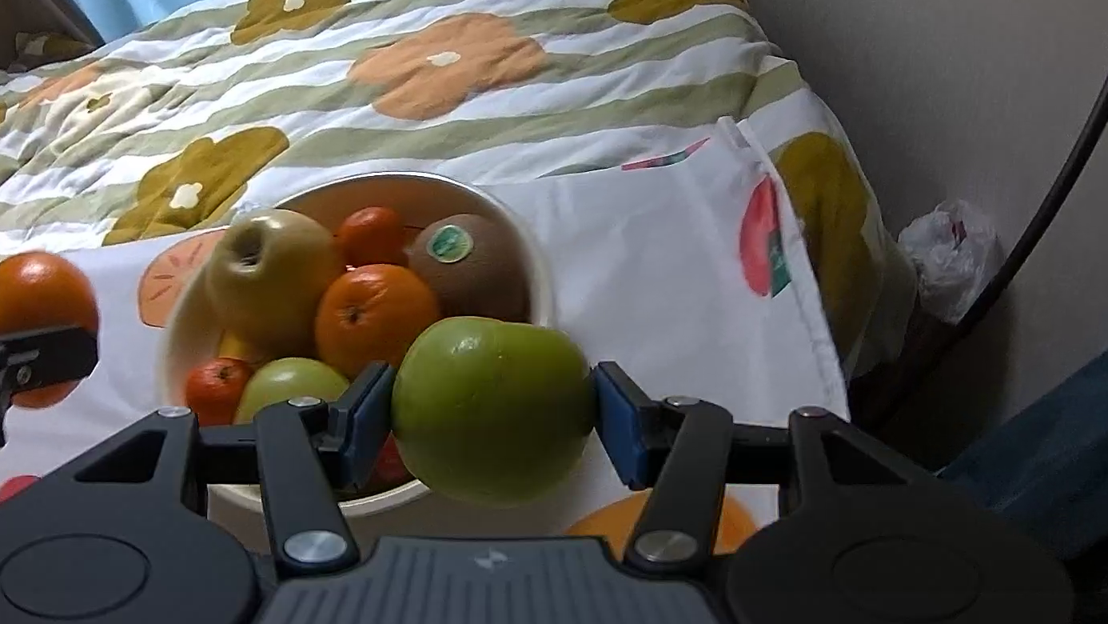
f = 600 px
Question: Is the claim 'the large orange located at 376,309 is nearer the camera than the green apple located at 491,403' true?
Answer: No

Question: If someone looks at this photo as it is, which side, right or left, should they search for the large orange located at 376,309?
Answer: Left

